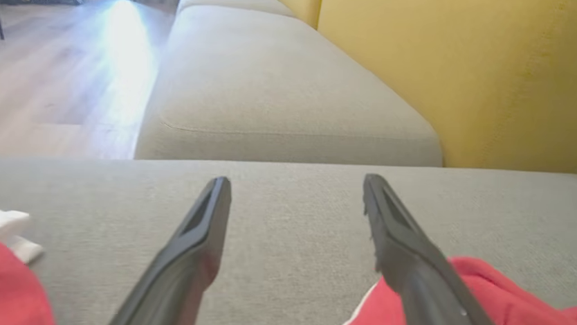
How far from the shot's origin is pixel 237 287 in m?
0.237

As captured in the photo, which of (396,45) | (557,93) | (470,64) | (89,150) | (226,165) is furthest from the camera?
(89,150)

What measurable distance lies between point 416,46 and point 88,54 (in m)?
1.655

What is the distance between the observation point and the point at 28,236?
0.253 m

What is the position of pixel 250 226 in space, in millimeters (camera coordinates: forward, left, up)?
(293, 33, -55)

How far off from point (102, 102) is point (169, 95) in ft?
2.886

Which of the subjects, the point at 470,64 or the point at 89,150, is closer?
the point at 470,64

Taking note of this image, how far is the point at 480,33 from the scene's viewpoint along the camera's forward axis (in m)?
0.627

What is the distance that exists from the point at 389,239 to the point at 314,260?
19.5 centimetres

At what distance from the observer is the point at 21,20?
2.076 meters

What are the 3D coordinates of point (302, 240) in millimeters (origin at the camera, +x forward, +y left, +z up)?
(285, -12, -66)

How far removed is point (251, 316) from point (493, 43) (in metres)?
0.631

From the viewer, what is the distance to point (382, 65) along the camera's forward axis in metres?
0.959

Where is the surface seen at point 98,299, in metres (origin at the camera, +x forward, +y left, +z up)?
(0.215, 0.121, -0.087)

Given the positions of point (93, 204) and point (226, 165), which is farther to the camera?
point (226, 165)

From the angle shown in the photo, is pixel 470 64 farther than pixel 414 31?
No

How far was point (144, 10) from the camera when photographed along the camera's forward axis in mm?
2880

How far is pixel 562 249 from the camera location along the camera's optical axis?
1.053ft

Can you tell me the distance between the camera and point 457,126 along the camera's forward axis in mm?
676

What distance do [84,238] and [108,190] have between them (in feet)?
0.217

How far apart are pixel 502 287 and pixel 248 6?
1.673 m

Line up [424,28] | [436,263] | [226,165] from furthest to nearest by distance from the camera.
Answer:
[424,28] > [226,165] > [436,263]

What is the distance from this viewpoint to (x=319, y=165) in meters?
0.413
